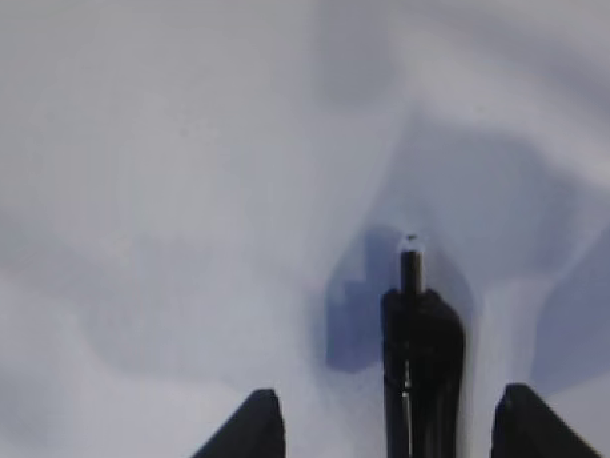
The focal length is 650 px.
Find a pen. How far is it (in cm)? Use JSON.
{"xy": [421, 328], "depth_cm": 12.1}
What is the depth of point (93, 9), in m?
0.12
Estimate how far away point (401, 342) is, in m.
0.12
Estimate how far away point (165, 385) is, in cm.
14.3
